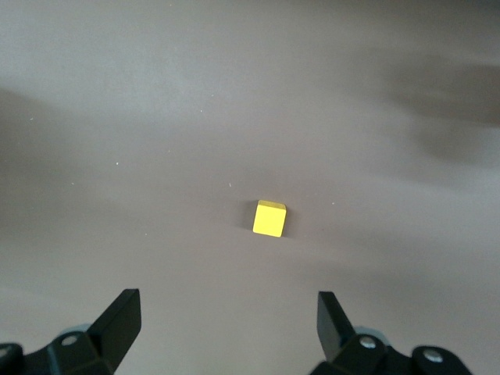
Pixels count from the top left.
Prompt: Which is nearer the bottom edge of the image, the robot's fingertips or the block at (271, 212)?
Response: the robot's fingertips

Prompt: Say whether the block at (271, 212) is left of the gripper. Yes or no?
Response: no

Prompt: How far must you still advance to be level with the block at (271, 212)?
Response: about 13.8 inches

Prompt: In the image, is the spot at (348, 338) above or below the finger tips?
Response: below

